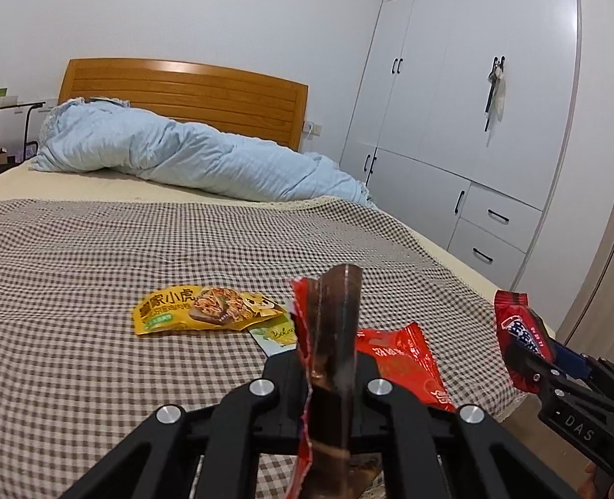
In camera coordinates, the point at (x=478, y=151) has a depth of fifty inches.
Seen from the camera, of the point at (x=192, y=247) and the point at (x=129, y=262) the further one is the point at (x=192, y=247).
Measured from the camera, the point at (x=123, y=217) sits behind the point at (x=427, y=449) by twenty-four inches.
The estimated depth of the point at (x=485, y=303) from the camera is twenty-six inches.
The distance from the camera to the point at (x=171, y=48) is sixty-one inches.
